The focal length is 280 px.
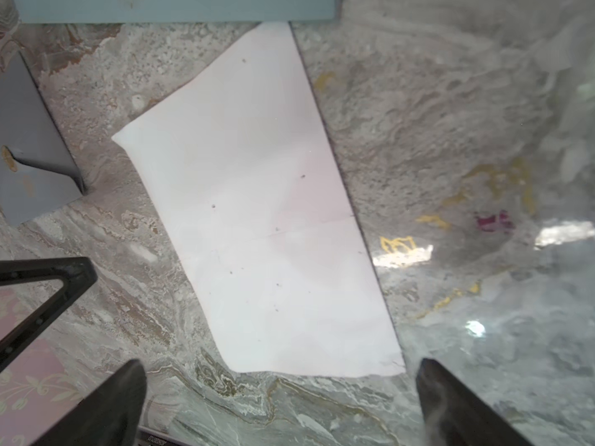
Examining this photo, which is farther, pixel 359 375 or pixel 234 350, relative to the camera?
pixel 234 350

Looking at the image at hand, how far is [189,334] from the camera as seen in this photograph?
0.243 m

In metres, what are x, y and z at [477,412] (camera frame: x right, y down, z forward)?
(0.043, 0.043, 0.073)

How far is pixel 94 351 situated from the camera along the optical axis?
38.3 centimetres

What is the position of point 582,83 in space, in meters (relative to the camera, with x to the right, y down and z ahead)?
(0.082, -0.038, 0.086)

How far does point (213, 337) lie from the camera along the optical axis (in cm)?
22.8

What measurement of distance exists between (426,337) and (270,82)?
0.133 m

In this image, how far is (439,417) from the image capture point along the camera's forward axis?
0.086m

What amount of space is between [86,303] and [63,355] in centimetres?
23.9

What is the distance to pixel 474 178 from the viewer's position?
0.107 m

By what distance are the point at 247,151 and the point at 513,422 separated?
17.3 cm

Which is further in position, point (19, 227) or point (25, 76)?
point (19, 227)

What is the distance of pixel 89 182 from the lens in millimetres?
222

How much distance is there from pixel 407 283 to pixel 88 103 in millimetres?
227

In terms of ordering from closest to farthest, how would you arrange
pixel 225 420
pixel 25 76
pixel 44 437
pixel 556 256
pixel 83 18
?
1. pixel 44 437
2. pixel 556 256
3. pixel 83 18
4. pixel 25 76
5. pixel 225 420

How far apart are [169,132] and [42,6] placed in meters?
0.119

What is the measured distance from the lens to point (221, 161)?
0.505 ft

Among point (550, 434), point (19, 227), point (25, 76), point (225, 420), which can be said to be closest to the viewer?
point (550, 434)

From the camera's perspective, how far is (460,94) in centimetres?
9.8

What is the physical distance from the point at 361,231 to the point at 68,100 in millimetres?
225

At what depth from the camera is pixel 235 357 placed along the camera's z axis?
0.735ft

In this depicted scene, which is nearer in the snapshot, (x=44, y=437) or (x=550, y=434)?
(x=44, y=437)

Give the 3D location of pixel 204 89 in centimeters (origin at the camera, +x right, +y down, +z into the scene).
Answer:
(-4.8, -6.4, 14.0)
